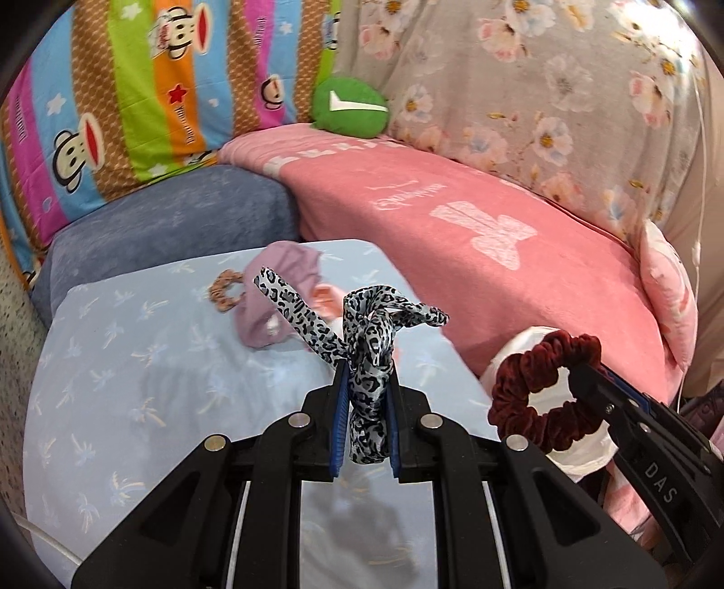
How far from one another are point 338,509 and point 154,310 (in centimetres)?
36.1

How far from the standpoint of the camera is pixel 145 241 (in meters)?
0.457

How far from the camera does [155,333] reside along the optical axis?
0.296 m

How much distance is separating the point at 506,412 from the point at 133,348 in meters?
0.422

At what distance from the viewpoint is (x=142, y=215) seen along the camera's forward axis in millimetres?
531

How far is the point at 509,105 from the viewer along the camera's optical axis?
734 mm

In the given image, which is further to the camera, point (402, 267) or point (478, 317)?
point (402, 267)

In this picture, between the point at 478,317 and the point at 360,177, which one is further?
the point at 360,177

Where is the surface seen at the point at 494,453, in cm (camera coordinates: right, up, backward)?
(3.6, -4.5, -6.5)

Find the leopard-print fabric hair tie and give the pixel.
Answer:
(369, 345)

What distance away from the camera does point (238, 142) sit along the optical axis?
822mm

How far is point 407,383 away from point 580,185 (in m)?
0.965

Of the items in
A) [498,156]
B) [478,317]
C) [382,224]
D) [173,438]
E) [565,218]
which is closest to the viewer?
[173,438]

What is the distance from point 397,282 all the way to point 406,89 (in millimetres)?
999

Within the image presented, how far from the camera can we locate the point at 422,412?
82 mm

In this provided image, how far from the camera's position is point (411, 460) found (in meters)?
0.063

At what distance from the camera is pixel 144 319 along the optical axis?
12.13 inches

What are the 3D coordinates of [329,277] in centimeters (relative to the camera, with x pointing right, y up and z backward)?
(-6.1, 3.0, -43.5)
